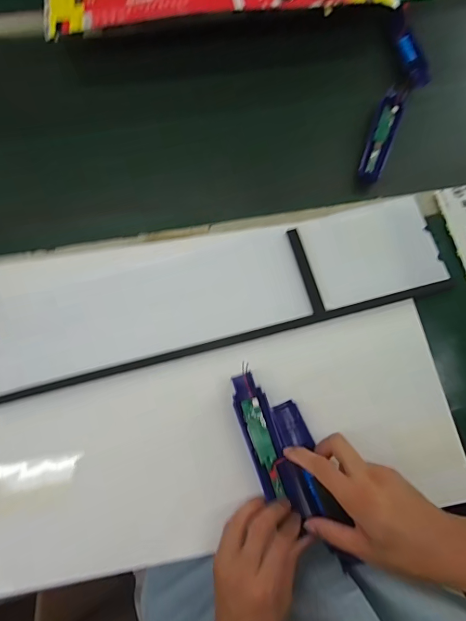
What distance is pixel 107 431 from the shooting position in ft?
1.590

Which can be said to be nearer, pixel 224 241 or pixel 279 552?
pixel 279 552

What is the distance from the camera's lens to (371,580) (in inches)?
14.63

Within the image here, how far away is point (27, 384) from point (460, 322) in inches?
21.90

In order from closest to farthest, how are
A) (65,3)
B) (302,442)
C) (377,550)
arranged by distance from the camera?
(377,550)
(302,442)
(65,3)

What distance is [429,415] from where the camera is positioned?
45.2cm

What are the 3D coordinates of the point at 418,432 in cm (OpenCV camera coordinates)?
(22.4, 14.6, 45.4)

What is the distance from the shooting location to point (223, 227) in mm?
516

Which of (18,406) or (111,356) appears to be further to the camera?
(111,356)

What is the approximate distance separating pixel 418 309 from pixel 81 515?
1.563ft

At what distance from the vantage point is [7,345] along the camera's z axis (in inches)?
18.10

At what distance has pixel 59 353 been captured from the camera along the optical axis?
482 millimetres

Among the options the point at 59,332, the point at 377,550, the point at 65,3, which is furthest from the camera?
the point at 65,3

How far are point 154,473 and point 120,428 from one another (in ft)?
0.233

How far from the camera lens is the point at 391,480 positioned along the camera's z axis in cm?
34.8

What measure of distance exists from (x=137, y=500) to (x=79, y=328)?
0.741ft

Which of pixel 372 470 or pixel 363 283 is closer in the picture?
pixel 372 470

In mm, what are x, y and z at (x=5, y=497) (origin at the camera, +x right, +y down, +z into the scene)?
(-250, 205, 420)

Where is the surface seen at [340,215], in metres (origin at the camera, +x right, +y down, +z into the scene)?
(0.145, -0.130, 0.494)

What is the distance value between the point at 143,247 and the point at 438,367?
41.6cm

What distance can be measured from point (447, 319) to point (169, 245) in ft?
1.264

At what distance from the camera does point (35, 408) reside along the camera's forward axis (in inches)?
18.14

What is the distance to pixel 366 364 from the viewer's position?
0.483m
